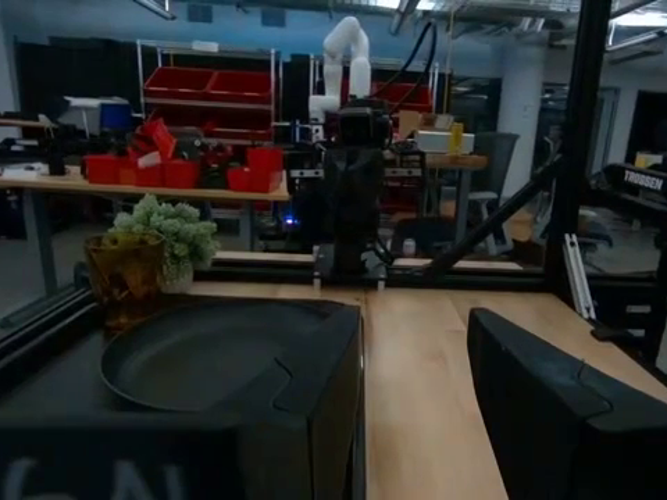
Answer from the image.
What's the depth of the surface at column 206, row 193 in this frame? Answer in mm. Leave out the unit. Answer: 2150
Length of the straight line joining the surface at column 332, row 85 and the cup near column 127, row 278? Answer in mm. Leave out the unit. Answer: 1889
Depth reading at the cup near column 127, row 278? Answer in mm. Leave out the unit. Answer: 584
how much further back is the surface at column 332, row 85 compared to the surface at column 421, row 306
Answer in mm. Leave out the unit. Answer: 1569
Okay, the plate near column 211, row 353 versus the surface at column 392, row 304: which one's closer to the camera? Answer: plate near column 211, row 353
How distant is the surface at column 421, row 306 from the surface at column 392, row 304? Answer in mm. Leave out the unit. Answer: 45
